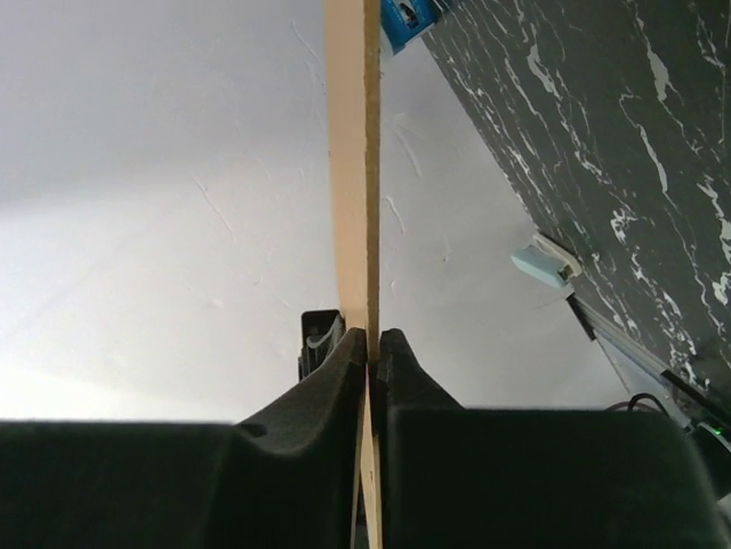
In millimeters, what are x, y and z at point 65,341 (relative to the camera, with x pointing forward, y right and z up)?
(694, -404, -91)

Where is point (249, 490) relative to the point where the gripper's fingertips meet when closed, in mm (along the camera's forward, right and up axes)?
(-113, -11, 4)

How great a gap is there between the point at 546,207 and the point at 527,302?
0.214 metres

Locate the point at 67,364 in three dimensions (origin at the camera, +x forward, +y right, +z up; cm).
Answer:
(70.5, -40.8, -12.4)

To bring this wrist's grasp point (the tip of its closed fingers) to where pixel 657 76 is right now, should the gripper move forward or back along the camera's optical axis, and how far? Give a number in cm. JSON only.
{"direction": "forward", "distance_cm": 8.2}

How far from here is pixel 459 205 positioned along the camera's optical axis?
65.8 cm

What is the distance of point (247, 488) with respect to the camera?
0.036 metres

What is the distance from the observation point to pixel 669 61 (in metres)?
0.217

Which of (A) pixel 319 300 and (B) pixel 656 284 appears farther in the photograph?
(A) pixel 319 300

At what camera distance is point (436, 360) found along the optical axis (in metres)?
0.744

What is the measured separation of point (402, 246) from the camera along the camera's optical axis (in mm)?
676

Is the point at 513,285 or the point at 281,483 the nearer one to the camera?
the point at 281,483

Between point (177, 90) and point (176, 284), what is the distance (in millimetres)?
244

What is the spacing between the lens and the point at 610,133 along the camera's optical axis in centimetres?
30.8

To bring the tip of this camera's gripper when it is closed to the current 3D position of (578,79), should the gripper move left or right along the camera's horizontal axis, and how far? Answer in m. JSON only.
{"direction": "right", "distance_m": 0.132}

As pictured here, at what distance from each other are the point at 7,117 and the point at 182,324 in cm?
31.3

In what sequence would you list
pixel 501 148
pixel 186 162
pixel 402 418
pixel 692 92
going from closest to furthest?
pixel 402 418
pixel 692 92
pixel 501 148
pixel 186 162

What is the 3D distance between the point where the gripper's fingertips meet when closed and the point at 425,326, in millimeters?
581

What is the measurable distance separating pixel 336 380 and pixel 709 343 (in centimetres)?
39.6

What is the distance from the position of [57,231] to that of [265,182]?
0.871 ft

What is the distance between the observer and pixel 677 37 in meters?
0.204

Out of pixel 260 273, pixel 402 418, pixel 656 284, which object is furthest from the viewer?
pixel 260 273

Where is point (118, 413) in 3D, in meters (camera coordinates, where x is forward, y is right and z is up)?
(0.737, -0.357, -0.201)

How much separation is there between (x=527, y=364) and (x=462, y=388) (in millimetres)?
110

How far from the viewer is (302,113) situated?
615 millimetres

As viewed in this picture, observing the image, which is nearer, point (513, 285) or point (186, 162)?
point (186, 162)

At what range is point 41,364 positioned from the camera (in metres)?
0.703
